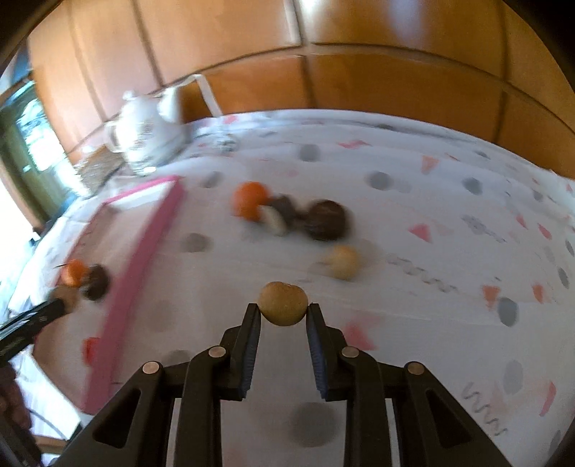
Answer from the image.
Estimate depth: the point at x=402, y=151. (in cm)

22.7

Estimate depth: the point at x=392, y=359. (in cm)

12.0

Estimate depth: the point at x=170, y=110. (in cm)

33.5

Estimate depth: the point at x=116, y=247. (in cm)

23.9

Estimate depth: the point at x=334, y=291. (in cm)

16.1

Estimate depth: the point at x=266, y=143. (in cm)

33.6

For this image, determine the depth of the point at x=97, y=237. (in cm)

27.2

